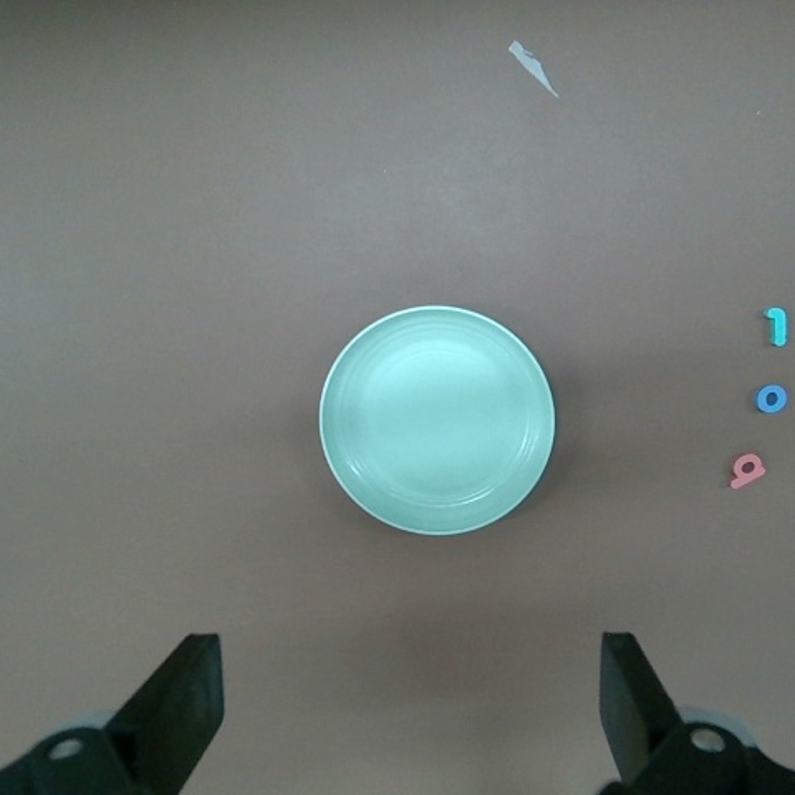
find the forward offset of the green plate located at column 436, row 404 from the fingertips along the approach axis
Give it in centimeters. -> 39.9 centimeters
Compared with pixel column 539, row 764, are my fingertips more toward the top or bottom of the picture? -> top
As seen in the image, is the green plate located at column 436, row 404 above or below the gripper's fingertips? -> above
